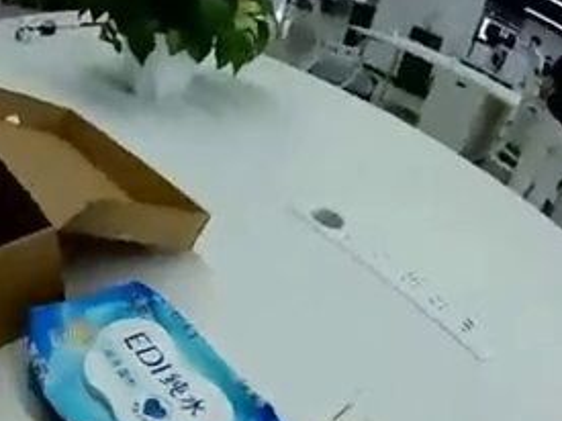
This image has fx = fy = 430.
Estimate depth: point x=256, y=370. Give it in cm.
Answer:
32.1 cm
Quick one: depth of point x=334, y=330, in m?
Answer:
0.381 m
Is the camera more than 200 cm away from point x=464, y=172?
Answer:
no
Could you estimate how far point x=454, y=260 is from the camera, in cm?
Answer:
54.9 cm
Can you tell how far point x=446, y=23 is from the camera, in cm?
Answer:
488.9 cm
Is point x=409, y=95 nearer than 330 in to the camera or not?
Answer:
yes
